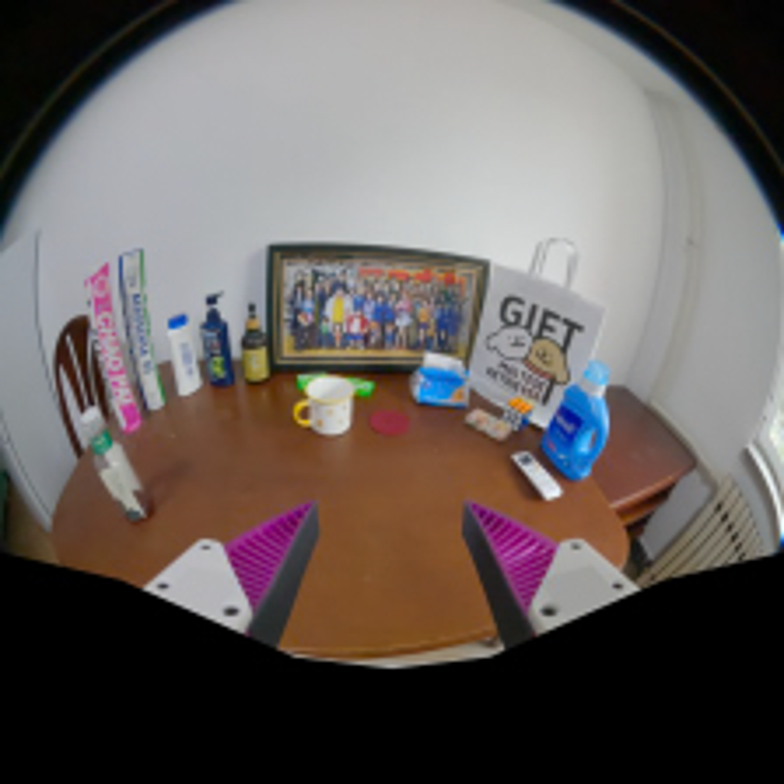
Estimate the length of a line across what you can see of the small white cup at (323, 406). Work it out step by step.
Physical size ≈ 11.0 cm
Opposite edges: (323, 379), (323, 432)
Size in pixels = 432 - 379 = 53 px
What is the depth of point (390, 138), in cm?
61.4
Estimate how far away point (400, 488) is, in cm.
51.0
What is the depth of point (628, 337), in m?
1.115
